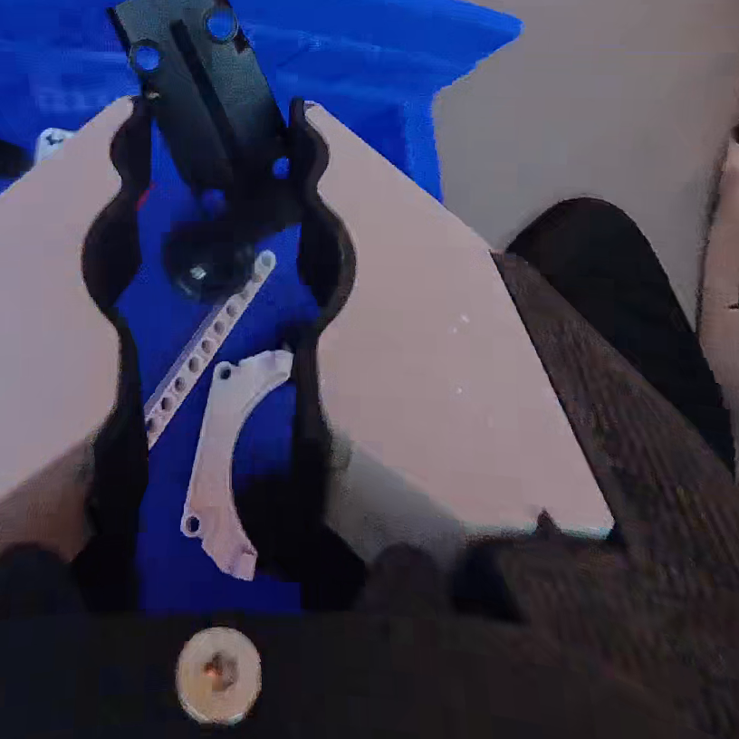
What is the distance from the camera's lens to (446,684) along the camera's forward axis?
0.059 metres

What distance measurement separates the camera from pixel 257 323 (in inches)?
10.76

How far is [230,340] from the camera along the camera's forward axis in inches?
10.48

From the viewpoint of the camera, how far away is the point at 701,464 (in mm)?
81

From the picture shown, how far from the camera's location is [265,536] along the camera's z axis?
26.4cm

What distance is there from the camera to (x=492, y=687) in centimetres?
6.0

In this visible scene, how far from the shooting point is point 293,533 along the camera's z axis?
0.265m

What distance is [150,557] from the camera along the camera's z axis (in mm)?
246

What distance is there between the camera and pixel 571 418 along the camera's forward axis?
0.269 feet

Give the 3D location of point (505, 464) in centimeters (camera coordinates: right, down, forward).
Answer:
(1.2, 0.8, 7.7)
